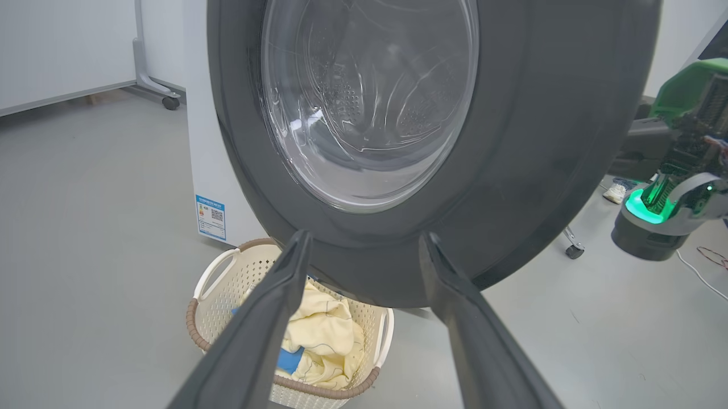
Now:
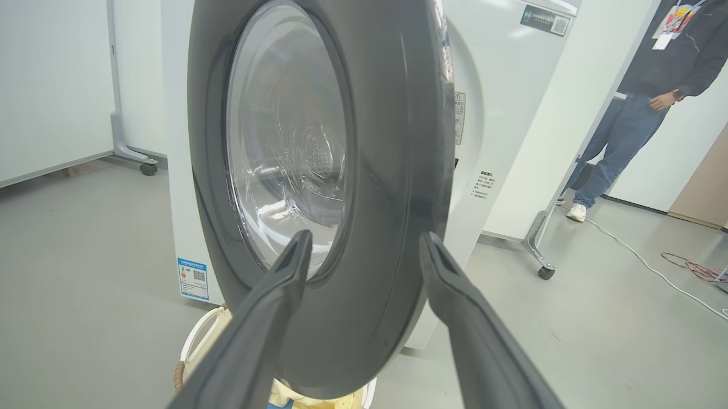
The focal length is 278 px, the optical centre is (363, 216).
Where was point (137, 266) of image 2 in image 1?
[157, 200]
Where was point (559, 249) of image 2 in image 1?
[590, 229]
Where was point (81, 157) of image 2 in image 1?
[103, 85]
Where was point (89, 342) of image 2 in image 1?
[107, 271]
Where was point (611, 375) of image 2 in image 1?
[627, 363]
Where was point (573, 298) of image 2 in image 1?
[597, 281]
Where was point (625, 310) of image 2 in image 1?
[650, 300]
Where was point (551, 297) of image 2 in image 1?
[574, 277]
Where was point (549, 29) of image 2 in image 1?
out of view
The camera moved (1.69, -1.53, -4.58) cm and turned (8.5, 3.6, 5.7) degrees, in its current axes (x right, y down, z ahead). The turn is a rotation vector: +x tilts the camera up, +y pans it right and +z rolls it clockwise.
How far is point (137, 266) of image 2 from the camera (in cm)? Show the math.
In image 1: (157, 200)
Lens distortion: small
Without the rotation = (157, 200) rotated by (-8.5, -3.6, -5.7) degrees = (128, 264)
Disparity in x = 128 - 137 = -9 px, too small to triangulate
Depth: about 75.4 cm
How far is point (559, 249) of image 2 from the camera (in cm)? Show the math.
In image 1: (590, 229)
Lens distortion: small
Without the rotation = (590, 229) rotated by (-8.5, -3.6, -5.7) degrees = (567, 248)
Disparity in x = 567 - 559 = 8 px, too small to triangulate
Depth: about 155.3 cm
